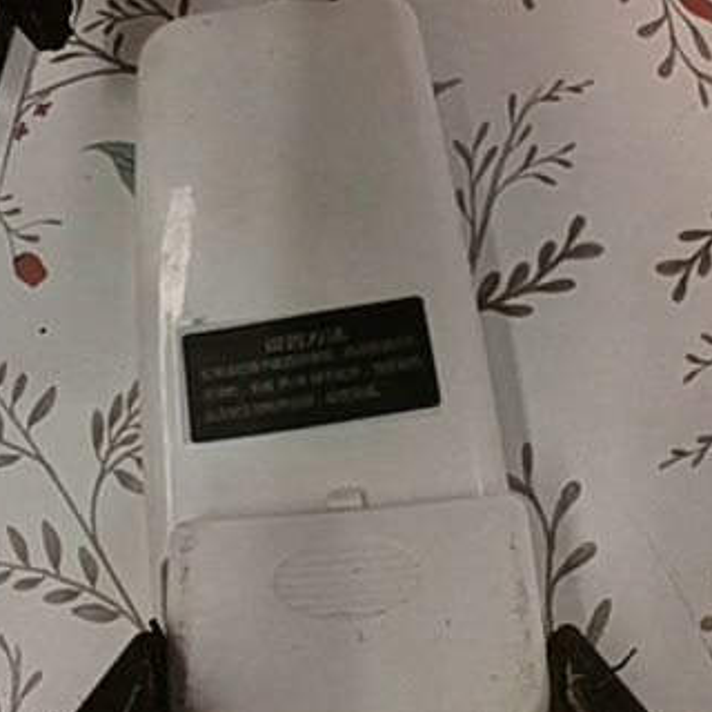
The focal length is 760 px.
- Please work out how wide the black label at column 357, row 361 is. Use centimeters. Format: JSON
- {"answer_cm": 1.6}
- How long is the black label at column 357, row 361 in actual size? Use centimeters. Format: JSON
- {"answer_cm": 3.6}
